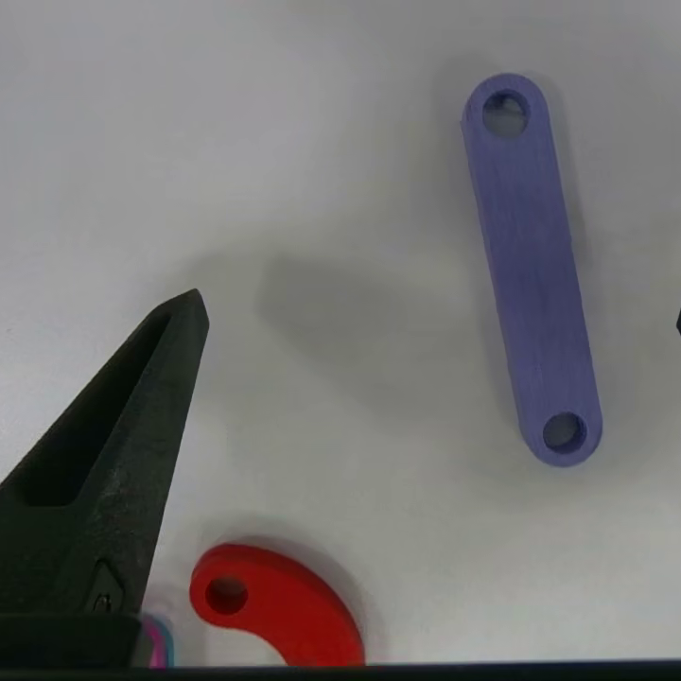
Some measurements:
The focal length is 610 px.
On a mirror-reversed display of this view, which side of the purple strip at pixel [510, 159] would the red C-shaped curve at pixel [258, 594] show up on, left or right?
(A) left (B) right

B

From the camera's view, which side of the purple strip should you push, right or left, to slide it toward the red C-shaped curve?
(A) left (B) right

B

